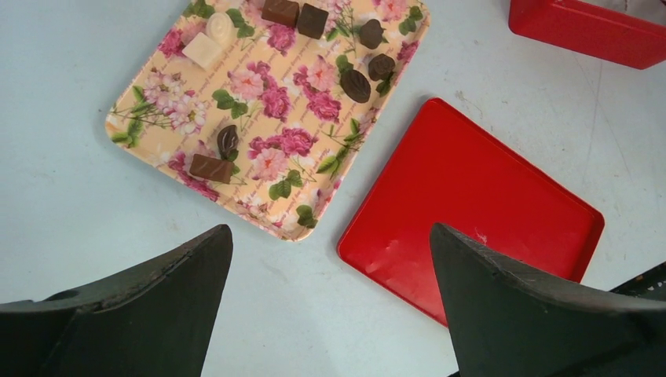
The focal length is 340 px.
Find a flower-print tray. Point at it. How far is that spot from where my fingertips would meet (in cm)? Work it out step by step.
Where the fingertips would meet: pixel (329, 229), depth: about 14.9 cm
Flower-print tray: pixel (269, 90), depth: about 33.9 cm
Forward = object depth - fingertip depth = 33.9 - 14.9 = 19.0 cm
Right of the fingertips: about -6.4 cm
Down from the fingertips: about -11.7 cm
Total distance = sqrt(forward^2 + right^2 + down^2) = sqrt(19.0^2 + (-6.4)^2 + (-11.7)^2) = 23.2 cm
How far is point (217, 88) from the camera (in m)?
0.331
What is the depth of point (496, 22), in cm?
39.9
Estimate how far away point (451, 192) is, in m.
0.360
